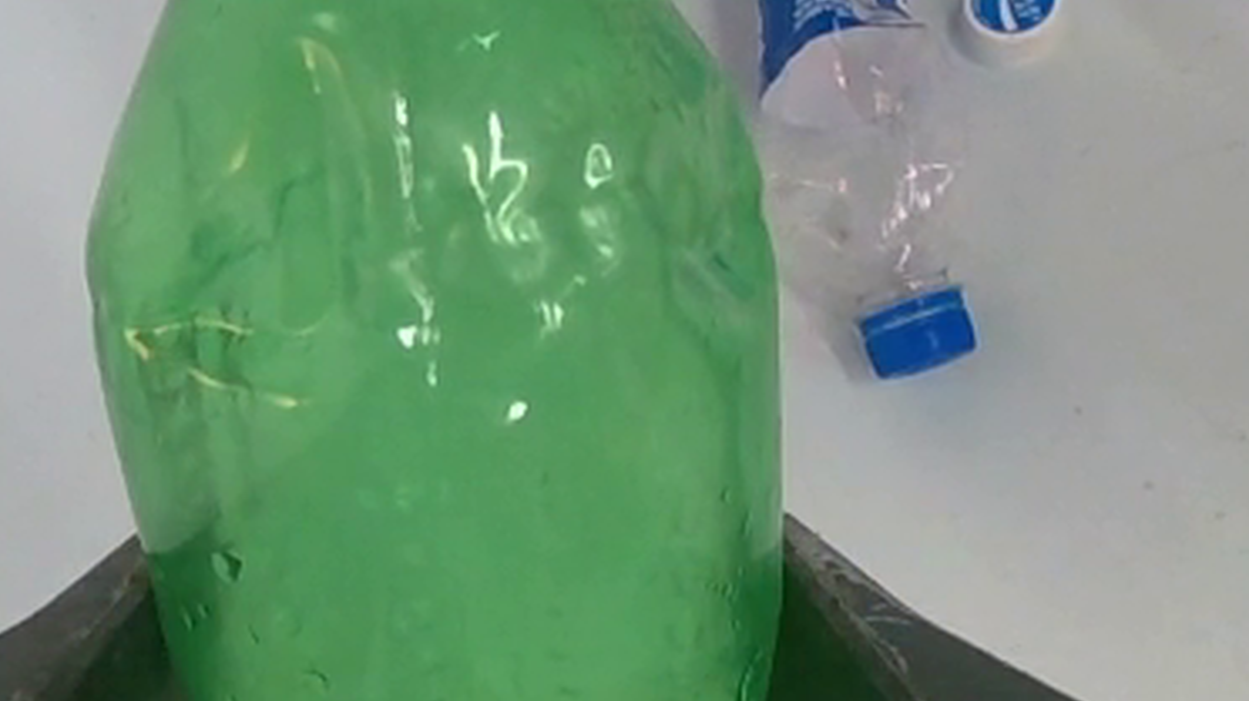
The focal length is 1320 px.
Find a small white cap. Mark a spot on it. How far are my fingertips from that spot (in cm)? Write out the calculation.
Where the fingertips would meet: pixel (485, 545), depth ≈ 14.9 cm
Small white cap: pixel (1008, 25), depth ≈ 40.3 cm
Ahead = object depth - fingertip depth = 40.3 - 14.9 = 25.4 cm
Right of the fingertips ≈ 15.9 cm
Down from the fingertips ≈ -13.0 cm
Straight-line distance = sqrt(ahead^2 + right^2 + down^2) = sqrt(25.4^2 + 15.9^2 + (-13.0)^2) = 32.7 cm
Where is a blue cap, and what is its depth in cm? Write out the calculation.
Position in the image: (928, 330)
Opposite edges: (867, 351), (969, 317)
Span in pixels = sqrt((969 - 867)^2 + (351 - 317)^2) = 108 px
Real span ≈ 3.0 cm
Depth = focal length * real span / span in pixels = 1320 * 3.0 / 108 = 36.7 cm
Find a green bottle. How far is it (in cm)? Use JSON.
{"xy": [434, 263], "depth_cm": 9.6}
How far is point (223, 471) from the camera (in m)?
0.104
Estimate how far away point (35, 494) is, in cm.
48.2
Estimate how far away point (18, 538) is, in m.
0.478
